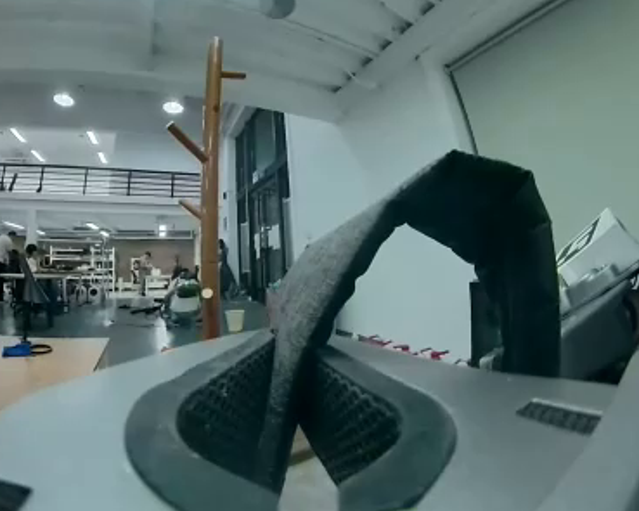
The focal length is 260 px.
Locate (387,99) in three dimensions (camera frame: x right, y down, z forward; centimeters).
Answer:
(63.5, -134.3, 203.8)

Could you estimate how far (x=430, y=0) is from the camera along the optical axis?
130.0 cm

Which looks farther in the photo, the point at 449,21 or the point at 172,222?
the point at 172,222

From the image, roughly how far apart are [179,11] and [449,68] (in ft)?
6.82

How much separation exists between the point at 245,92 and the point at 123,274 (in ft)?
18.00

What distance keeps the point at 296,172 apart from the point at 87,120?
14.464 ft

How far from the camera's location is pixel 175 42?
1.37 metres

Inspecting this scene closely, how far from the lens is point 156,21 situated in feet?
3.71

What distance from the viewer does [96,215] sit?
15.384 ft

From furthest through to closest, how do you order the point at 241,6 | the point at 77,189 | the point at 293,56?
the point at 77,189 → the point at 293,56 → the point at 241,6

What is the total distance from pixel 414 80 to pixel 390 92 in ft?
0.86

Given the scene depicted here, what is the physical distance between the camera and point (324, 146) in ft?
9.26

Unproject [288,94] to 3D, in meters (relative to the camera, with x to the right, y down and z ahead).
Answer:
(-0.263, -1.506, 2.142)

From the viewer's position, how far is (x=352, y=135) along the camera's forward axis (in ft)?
8.03

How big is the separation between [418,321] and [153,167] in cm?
610.6

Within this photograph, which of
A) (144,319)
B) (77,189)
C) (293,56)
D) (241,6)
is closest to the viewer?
(241,6)

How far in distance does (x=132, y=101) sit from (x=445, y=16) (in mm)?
5586

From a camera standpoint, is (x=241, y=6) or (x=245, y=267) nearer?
(x=241, y=6)

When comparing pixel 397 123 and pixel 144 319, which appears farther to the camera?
pixel 144 319

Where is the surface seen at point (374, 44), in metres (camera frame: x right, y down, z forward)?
(0.529, -1.736, 1.759)

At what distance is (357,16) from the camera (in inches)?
56.65

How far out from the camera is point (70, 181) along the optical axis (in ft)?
13.48

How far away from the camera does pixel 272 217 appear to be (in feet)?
15.09
